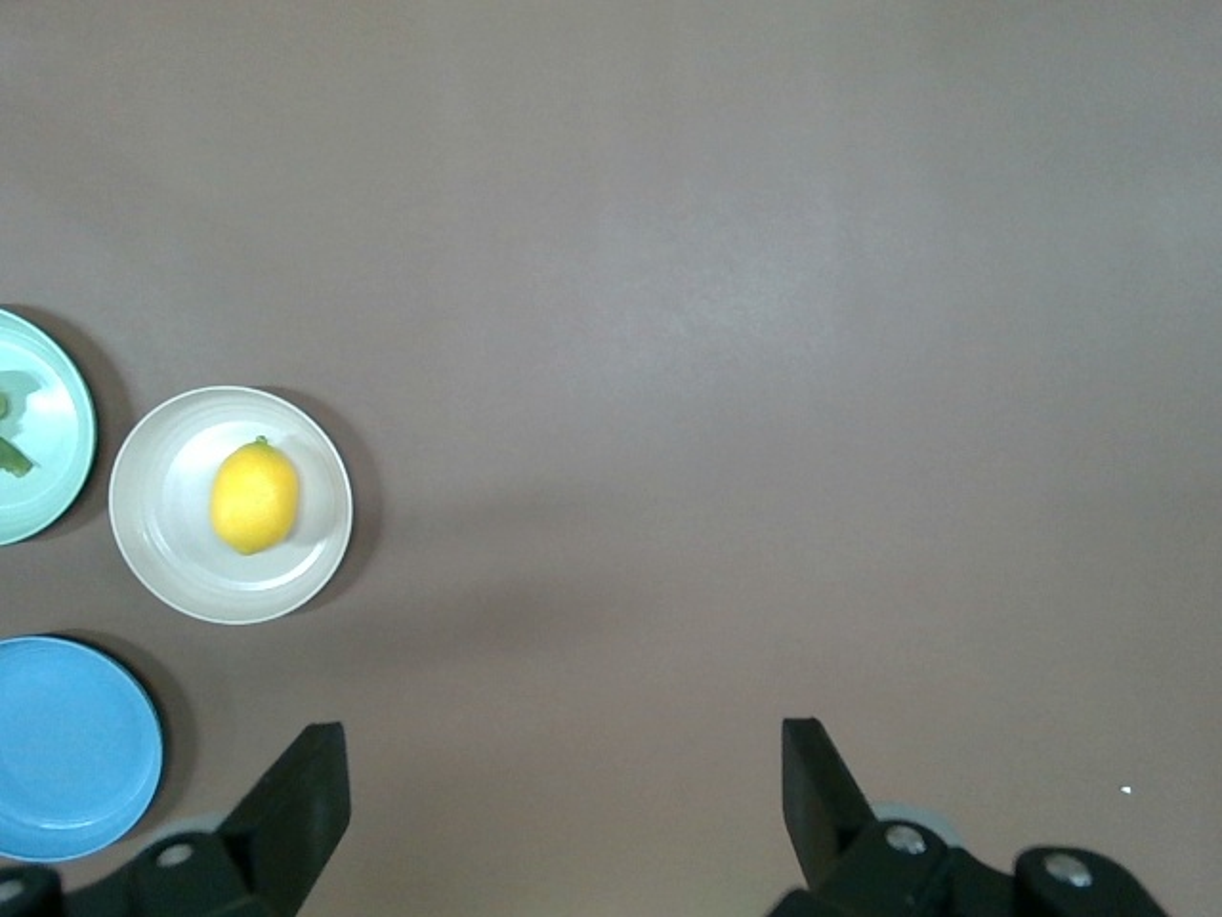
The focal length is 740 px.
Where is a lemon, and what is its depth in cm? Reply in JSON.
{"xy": [256, 497], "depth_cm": 56.4}
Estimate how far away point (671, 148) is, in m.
0.602
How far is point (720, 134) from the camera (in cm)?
60.1
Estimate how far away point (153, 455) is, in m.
0.610
